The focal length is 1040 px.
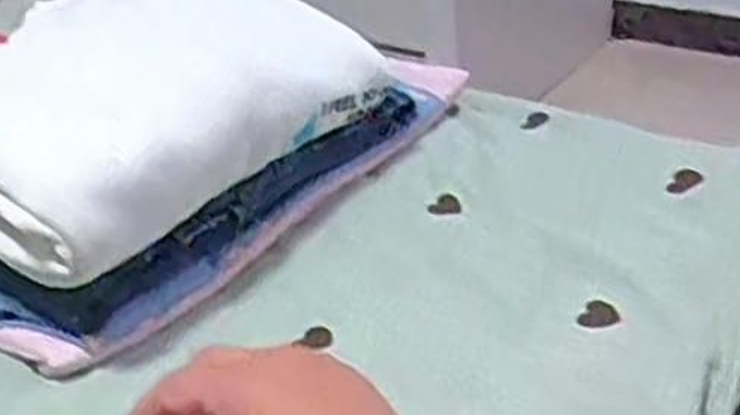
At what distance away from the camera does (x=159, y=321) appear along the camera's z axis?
0.603 metres

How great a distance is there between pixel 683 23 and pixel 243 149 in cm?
165.1

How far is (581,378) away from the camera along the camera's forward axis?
20.80 inches

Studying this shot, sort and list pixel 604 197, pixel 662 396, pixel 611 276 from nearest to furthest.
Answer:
1. pixel 662 396
2. pixel 611 276
3. pixel 604 197

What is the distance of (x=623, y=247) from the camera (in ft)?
2.000

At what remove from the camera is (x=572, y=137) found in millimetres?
725

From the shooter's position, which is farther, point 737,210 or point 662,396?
point 737,210

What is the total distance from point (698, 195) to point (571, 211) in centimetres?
8.3

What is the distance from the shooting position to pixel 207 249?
62.6cm

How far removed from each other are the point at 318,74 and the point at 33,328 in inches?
8.99

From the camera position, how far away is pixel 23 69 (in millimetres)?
652

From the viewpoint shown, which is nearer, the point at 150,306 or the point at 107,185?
the point at 107,185

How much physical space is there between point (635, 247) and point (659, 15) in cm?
159.5

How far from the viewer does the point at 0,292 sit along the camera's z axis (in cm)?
60.5

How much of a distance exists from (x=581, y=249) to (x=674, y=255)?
0.179 feet

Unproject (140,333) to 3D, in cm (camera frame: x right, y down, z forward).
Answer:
(-13.1, 7.2, 59.5)

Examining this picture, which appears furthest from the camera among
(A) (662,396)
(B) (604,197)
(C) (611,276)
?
(B) (604,197)

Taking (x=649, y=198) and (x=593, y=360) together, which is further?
(x=649, y=198)

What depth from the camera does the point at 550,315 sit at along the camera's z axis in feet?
1.854

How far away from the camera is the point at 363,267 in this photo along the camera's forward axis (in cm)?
62.1

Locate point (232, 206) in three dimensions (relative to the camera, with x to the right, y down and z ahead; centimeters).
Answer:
(-8.2, -0.1, 62.8)

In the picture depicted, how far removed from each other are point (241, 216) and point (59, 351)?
13.1cm

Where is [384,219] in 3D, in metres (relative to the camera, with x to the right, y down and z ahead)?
(0.009, 0.008, 0.664)
